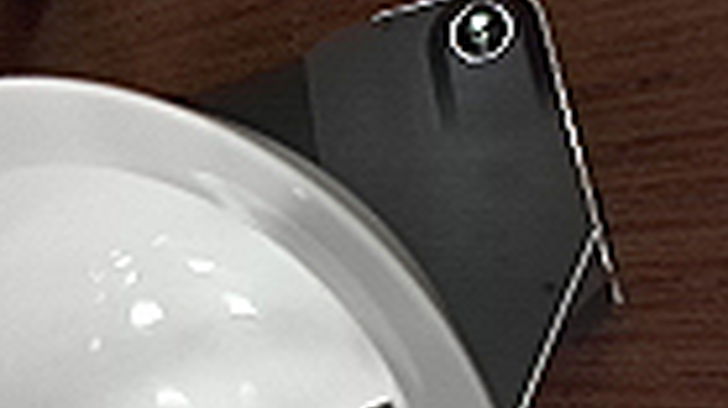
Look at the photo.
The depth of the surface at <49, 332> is 15.9 cm.
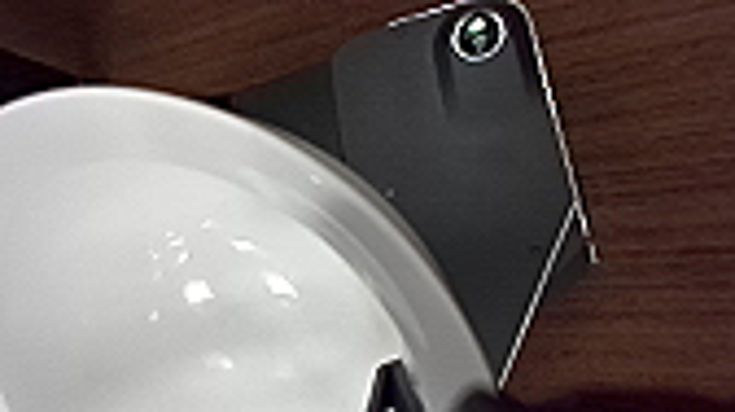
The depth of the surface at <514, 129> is 39.4 cm.
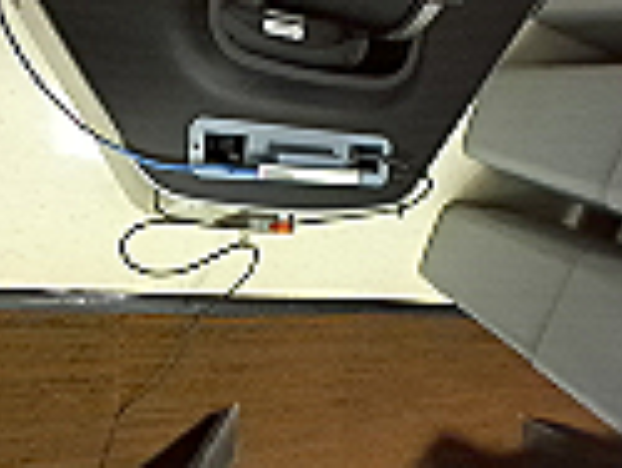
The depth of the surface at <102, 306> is 79.3 cm.
